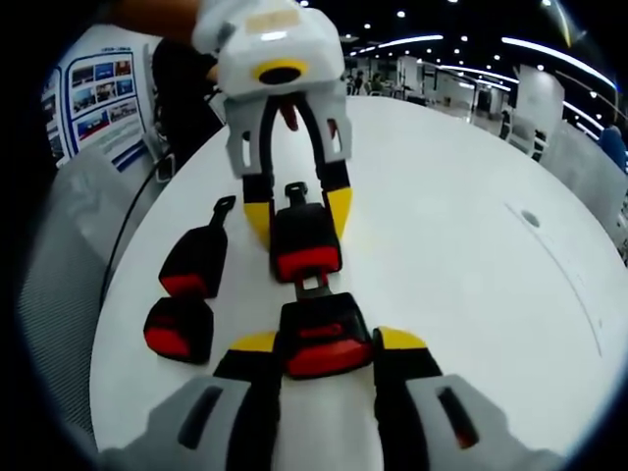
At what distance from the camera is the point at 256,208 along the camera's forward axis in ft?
0.51

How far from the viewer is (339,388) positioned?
101 millimetres

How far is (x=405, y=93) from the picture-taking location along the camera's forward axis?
13.275 ft

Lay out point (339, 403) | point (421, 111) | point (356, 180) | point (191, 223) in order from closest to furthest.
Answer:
point (339, 403) → point (191, 223) → point (356, 180) → point (421, 111)

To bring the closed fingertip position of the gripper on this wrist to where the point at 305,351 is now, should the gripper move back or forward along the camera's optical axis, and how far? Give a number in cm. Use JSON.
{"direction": "back", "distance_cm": 2.9}

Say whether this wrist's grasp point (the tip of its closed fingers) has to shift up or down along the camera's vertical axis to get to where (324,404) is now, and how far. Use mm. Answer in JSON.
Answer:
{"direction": "down", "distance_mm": 33}

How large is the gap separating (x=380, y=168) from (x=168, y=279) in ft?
1.00

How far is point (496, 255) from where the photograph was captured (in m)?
0.16

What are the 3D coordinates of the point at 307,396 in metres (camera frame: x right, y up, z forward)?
(-0.008, -0.091, 0.098)

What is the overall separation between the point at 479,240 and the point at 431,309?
0.361ft

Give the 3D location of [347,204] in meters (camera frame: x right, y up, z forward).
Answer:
(0.021, 0.030, 0.163)

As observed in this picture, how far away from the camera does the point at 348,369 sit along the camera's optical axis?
0.10 metres

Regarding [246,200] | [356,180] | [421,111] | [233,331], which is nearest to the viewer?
[233,331]

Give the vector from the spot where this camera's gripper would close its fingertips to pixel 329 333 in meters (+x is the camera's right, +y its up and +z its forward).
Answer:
(0.000, 0.014, -0.023)

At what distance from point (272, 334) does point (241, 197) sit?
0.683ft

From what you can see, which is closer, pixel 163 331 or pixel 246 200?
pixel 163 331

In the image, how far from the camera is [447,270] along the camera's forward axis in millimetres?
154

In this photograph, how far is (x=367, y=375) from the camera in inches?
4.12

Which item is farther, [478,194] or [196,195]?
[196,195]

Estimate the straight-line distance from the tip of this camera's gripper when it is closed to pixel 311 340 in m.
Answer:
0.03

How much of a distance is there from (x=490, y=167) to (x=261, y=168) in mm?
468

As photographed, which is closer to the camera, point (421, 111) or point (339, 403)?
point (339, 403)

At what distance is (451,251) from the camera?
0.17 m

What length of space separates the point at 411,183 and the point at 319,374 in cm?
25.7

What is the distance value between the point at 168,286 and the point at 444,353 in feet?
0.69

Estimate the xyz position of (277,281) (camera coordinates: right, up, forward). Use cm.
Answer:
(-3.5, -3.1, 16.1)

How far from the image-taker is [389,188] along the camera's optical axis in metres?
0.25
